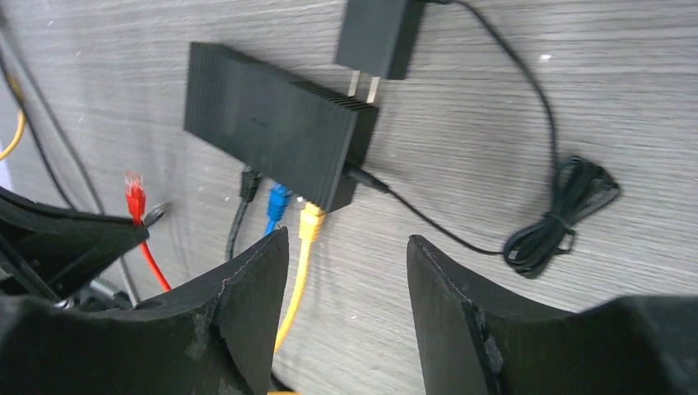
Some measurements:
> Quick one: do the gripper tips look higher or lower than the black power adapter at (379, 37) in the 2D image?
lower
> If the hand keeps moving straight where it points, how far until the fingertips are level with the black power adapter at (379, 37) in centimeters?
~9.2 centimetres
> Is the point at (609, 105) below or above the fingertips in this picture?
above
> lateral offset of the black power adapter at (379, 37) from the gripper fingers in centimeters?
right by 1.7 centimetres
